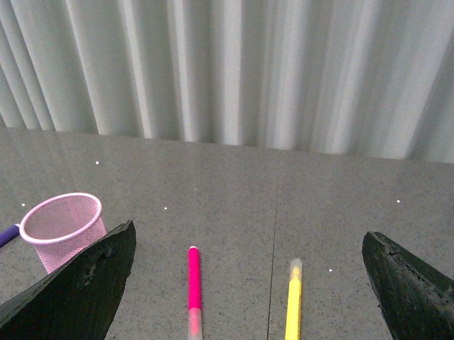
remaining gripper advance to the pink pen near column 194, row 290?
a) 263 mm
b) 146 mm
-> b
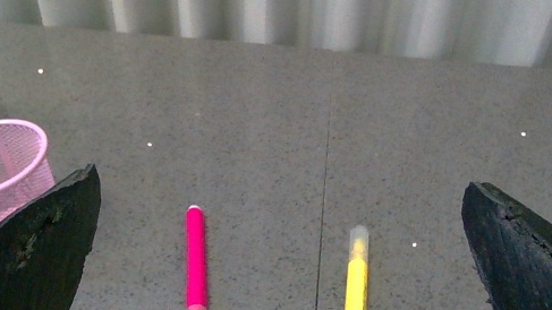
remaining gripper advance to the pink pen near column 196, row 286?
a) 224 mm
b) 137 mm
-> b
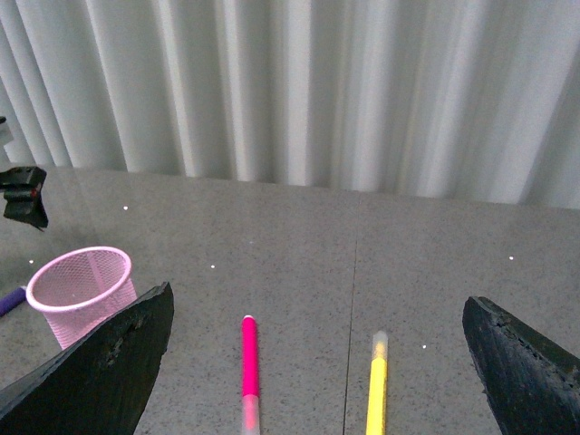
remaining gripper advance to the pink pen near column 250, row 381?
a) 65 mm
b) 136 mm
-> b
